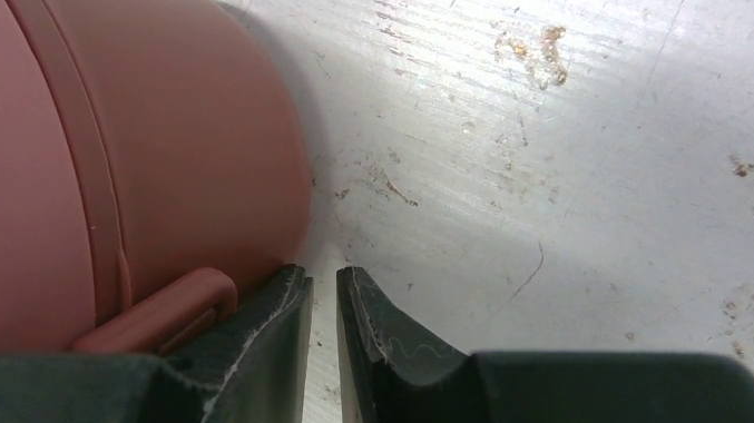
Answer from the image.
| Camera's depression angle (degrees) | 66 |
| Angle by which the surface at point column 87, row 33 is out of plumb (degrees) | 1 |
